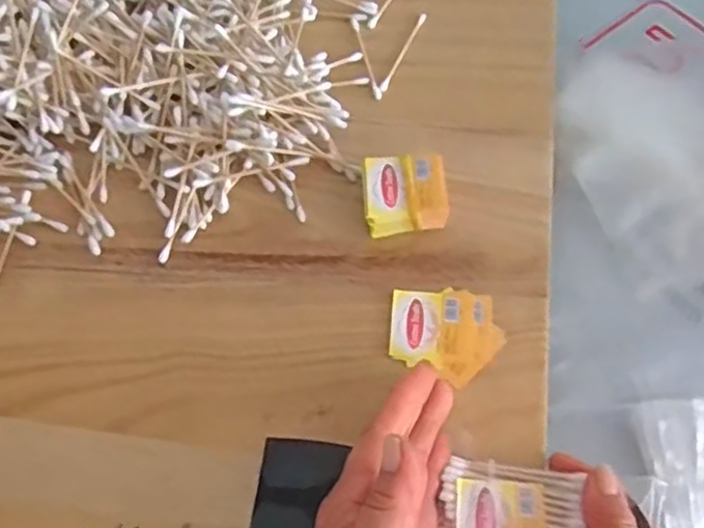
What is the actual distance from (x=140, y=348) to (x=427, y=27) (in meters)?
0.282

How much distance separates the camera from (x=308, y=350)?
0.395 metres

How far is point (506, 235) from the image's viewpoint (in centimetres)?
41.8

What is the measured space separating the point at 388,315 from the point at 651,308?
0.569 ft

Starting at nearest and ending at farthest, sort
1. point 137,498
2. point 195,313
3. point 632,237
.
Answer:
point 137,498 → point 195,313 → point 632,237

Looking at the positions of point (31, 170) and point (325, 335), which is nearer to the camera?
point (325, 335)

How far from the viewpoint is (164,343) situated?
404 mm

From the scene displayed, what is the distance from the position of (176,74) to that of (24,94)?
0.298ft

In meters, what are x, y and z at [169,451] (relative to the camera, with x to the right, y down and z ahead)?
(-0.097, 0.100, 0.381)

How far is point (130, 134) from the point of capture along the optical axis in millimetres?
448

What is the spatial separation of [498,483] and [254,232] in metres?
0.201

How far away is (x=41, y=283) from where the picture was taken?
42.7 centimetres

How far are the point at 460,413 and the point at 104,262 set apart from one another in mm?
226

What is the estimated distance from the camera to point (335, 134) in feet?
1.474

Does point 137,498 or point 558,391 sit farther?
point 558,391

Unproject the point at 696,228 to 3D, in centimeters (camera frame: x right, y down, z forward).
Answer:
(21.8, -2.2, 44.3)

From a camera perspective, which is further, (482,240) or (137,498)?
(482,240)

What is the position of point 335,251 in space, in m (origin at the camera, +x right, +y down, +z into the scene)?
(-0.010, -0.007, 0.422)

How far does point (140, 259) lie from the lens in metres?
0.430

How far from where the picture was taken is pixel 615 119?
1.538ft

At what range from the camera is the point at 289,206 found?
43.5 centimetres

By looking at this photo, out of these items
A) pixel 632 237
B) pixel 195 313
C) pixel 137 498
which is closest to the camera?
pixel 137 498

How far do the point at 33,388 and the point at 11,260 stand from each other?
0.081 metres
